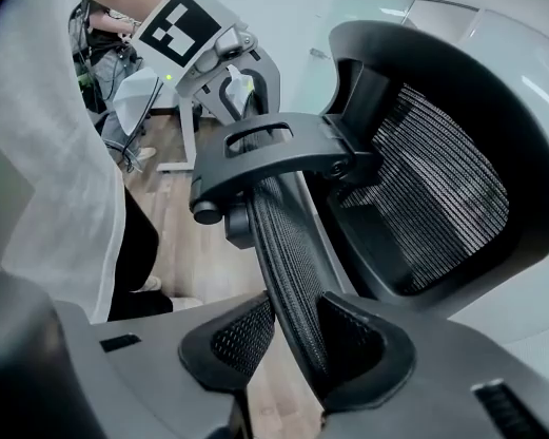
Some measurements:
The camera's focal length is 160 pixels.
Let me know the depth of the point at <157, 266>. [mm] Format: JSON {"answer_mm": 830}
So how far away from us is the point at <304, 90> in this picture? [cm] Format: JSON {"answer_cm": 160.6}
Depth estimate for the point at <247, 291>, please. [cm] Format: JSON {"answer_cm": 86.4}
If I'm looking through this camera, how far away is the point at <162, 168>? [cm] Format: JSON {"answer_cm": 112.4}
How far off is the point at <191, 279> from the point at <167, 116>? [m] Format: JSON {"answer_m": 1.922}
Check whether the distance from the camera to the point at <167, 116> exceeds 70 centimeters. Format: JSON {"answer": true}
